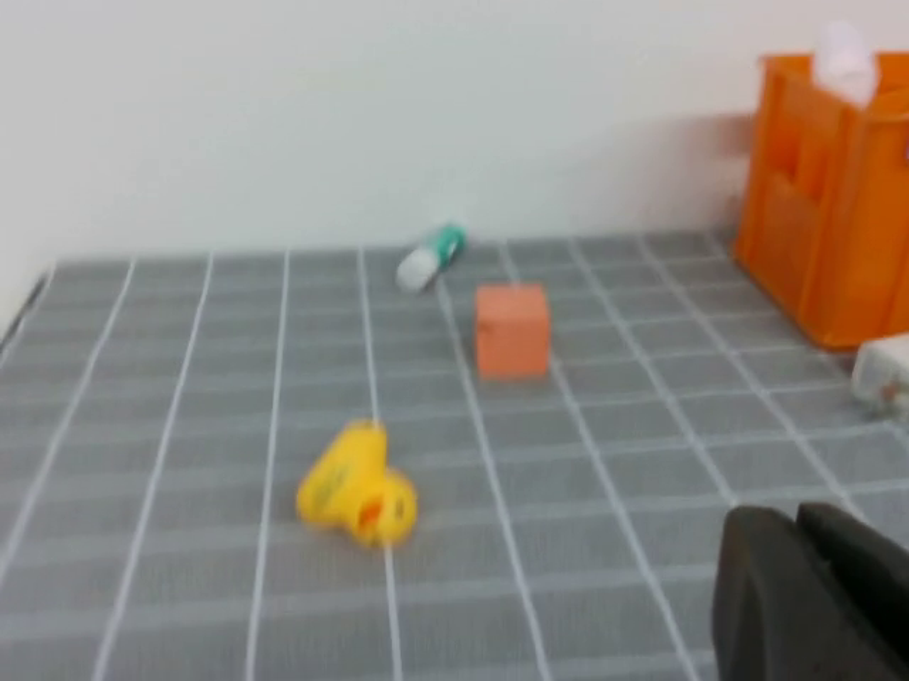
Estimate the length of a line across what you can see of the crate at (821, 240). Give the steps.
Physical span ≈ 13.5 cm
Opposite edges: (821, 91), (821, 345)
Span in pixels = 345 - 91 = 254 px
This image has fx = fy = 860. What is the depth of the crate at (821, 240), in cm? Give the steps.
Depth = focal length · physical span / span in pixels = 860 · 13.5 / 254 = 45.7 cm
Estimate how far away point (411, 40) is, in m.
0.538
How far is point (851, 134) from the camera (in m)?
0.424
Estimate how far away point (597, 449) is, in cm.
40.1
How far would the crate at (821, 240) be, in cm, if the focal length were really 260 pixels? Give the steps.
Depth = focal length · physical span / span in pixels = 260 · 13.5 / 254 = 13.8 cm
